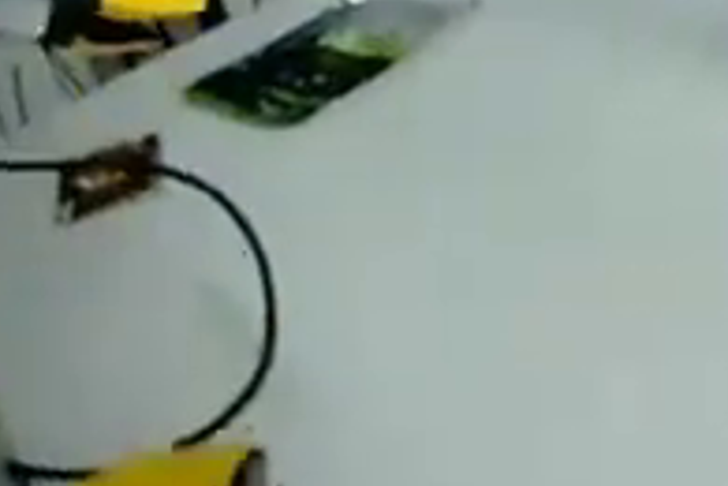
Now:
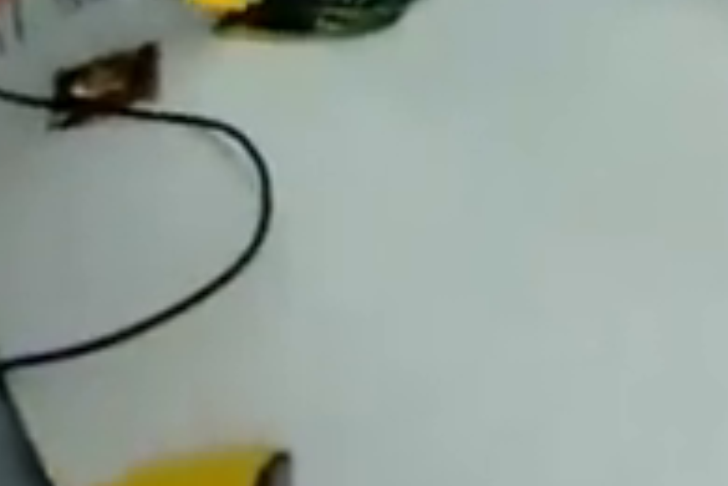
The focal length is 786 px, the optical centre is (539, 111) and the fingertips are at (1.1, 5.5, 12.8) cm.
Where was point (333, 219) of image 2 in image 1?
[331, 289]
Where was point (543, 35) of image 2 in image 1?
[539, 111]
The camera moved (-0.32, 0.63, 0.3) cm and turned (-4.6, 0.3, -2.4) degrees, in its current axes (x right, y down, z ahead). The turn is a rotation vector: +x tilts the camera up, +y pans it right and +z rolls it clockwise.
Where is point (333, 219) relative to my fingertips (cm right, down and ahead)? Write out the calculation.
In image 1: (331, 289)
Lens distortion: too large to triangulate
Depth by eye ≈ 27.0 cm
Right of the camera ≈ -7.3 cm
Down from the camera ≈ 3.8 cm
Offset = (right, down, depth) - fingertips = (-7.3, 3.8, 27.0) - (1.1, 5.5, 12.8) = (-8.4, -1.7, 14.2) cm
Is that point where the fingertips would close? no
